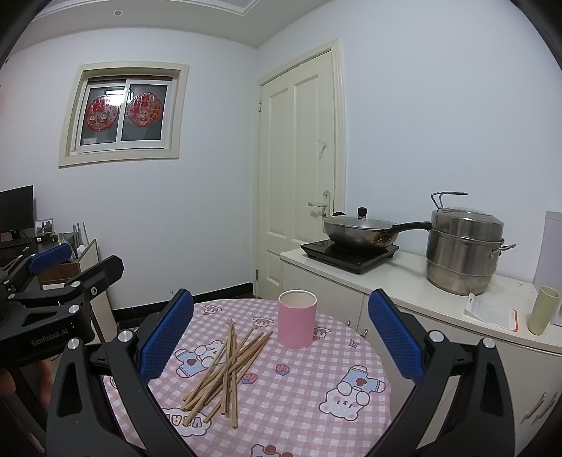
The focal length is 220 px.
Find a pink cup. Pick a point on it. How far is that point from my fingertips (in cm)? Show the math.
Where the fingertips would meet: pixel (281, 289), depth ≈ 12.9 cm
Pink cup: pixel (297, 318), depth ≈ 39.9 cm
Ahead = object depth - fingertip depth = 39.9 - 12.9 = 27.0 cm
Right of the fingertips ≈ 3.4 cm
Down from the fingertips ≈ 13.8 cm
Distance = sqrt(ahead^2 + right^2 + down^2) = sqrt(27.0^2 + 3.4^2 + 13.8^2) = 30.5 cm
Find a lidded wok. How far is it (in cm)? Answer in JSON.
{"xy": [361, 234], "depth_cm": 70.4}
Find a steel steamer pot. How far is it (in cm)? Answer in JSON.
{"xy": [463, 253], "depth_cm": 43.4}
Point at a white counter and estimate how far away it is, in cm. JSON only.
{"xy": [404, 281], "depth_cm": 58.8}
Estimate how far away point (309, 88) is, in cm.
126.4
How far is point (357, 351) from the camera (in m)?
0.391
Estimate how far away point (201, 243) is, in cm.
174.5
